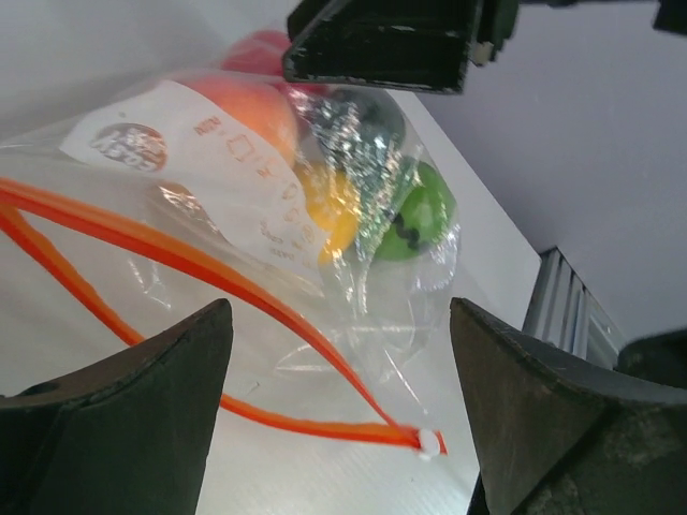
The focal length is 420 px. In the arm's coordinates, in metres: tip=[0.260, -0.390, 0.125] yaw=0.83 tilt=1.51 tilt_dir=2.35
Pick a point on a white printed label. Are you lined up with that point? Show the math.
White printed label: at (167, 133)
Spot straight below the gripper: (212, 391)
Error right in the picture ~ -0.070 m
Error up in the picture ~ 0.070 m
Picture right, in the arm's axes = (cos(yaw), sin(yaw)) = (cos(0.83), sin(0.83)) = (0.675, 0.738)
Picture up, in the arm's axes = (-sin(yaw), cos(yaw)) = (-0.738, 0.675)
Move = error right * picture right + error up * picture up = -0.070 * (0.675, 0.738) + 0.070 * (-0.738, 0.675) = (-0.099, -0.004) m
Target = tip + move = (0.260, -0.390) + (-0.099, -0.004) = (0.161, -0.394) m
Distance to move = sqrt((-0.099)**2 + (-0.004)**2) = 0.099 m
Lined up (within 0.02 m)? 0.099 >= 0.02, so no
